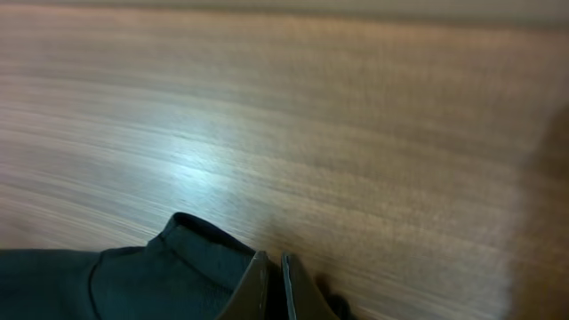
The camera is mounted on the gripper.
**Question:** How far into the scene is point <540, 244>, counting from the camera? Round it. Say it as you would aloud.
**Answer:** Nineteen centimetres.

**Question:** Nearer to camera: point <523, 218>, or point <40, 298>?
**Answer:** Point <523, 218>.

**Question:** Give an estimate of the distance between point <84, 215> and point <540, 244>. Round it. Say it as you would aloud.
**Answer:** Forty centimetres.

